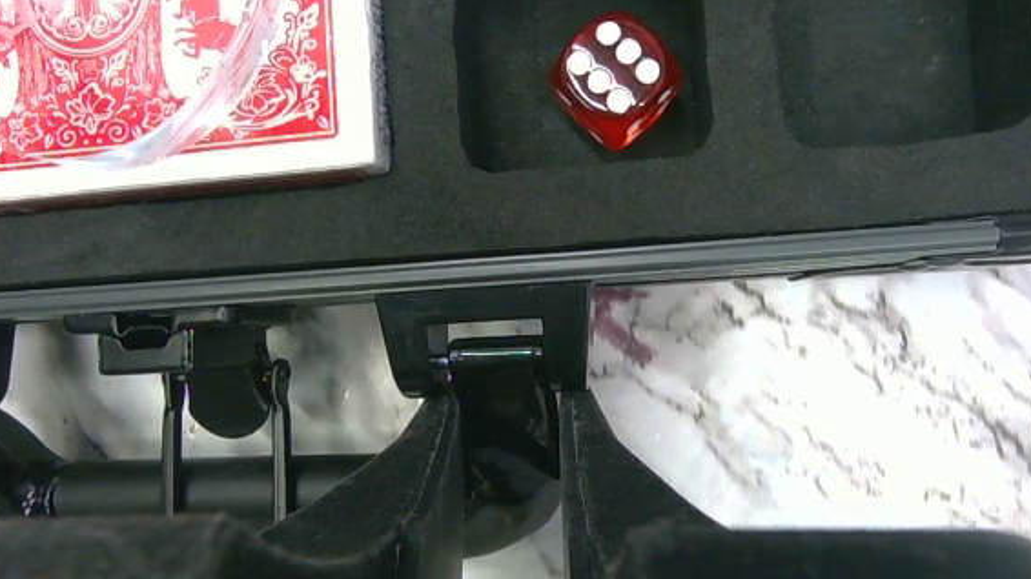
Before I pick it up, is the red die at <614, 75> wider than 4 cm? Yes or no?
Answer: no
